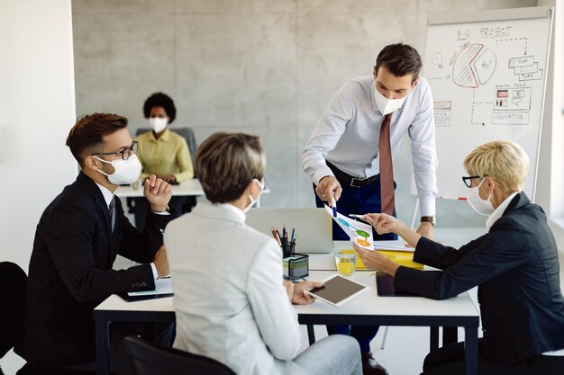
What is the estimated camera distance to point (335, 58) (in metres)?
6.47

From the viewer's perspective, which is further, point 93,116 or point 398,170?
point 398,170

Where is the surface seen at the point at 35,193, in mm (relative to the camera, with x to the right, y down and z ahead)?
(-1196, 31, 3174)

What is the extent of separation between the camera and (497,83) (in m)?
4.64

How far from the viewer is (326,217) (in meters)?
2.66

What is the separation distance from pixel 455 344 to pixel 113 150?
140 cm

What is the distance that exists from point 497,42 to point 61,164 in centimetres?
309

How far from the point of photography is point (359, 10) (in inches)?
252

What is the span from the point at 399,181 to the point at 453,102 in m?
1.91

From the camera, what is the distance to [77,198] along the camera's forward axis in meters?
2.20

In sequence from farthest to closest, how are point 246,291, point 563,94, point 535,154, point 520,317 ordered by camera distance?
point 563,94, point 535,154, point 520,317, point 246,291

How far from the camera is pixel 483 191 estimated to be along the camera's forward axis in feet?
7.09

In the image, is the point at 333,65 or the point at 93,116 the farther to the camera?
the point at 333,65

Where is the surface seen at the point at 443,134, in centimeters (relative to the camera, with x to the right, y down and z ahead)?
(119, -39, 483)

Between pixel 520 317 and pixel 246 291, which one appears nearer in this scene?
pixel 246 291

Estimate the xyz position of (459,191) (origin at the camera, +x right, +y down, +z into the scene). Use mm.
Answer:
(1286, 33, 4727)

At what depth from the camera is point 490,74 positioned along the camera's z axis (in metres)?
4.65

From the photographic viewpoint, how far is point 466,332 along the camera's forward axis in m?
1.96

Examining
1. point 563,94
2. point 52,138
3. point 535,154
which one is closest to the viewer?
point 52,138

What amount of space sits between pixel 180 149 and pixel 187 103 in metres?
1.23

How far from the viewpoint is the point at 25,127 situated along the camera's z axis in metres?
3.13

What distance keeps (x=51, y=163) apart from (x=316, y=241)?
1.41 metres

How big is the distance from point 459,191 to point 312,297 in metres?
2.92
